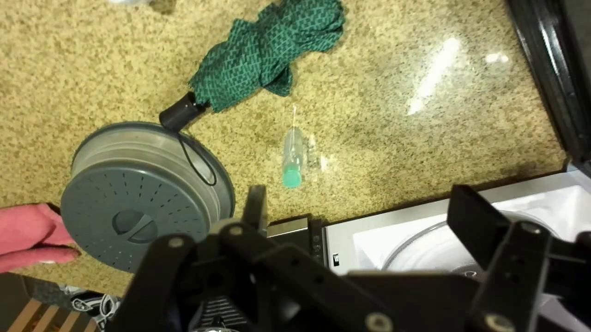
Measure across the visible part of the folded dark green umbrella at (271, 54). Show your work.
True size ≈ 9.2 cm
Endpoints: (234, 20), (292, 73)
Apparent size = √((292 - 234)² + (73 - 20)²) = 79 px
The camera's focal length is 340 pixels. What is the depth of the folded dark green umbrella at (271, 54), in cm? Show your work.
Distance = focal length × true size / apparent size = 340 × 9.2 / 79 = 39.6 cm
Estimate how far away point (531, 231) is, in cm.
11.6
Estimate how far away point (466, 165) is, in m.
0.532
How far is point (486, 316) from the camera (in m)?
0.071
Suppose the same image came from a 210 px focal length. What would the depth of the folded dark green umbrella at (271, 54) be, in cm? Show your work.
Distance = focal length × true size / apparent size = 210 × 9.2 / 79 = 24.5 cm
